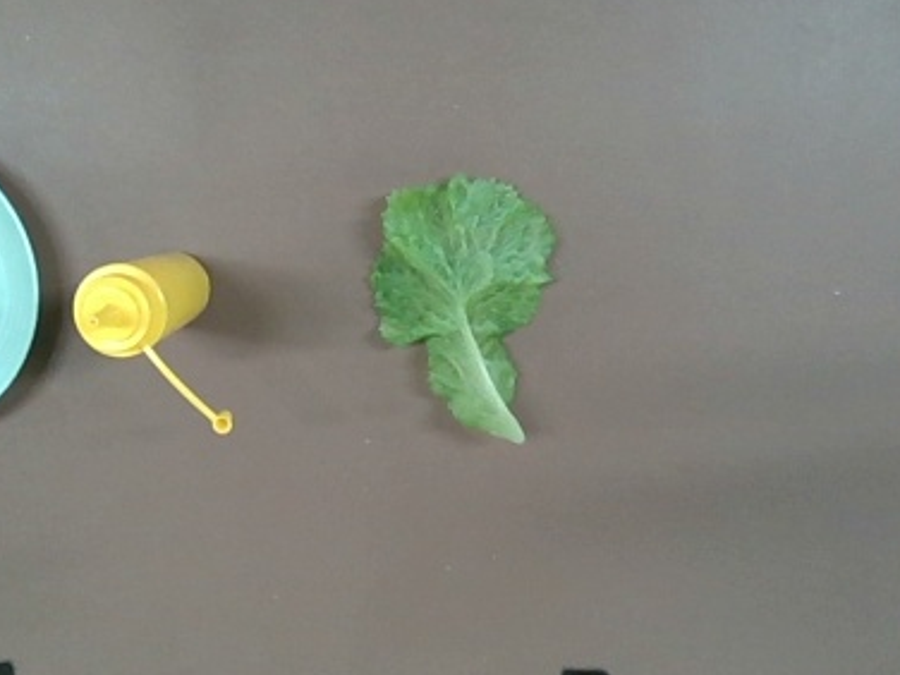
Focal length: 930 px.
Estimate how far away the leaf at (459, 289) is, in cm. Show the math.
True span ≈ 14.2 cm
Edges: (440, 396), (479, 177)
Span in the image = sqrt((479 - 440)^2 + (396 - 177)^2) = 222 px
Distance = focal length * true span / span in the image = 930 * 14.2 / 222 = 59.5 cm
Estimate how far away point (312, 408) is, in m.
0.621
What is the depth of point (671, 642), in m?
0.646
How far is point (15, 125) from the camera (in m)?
0.590
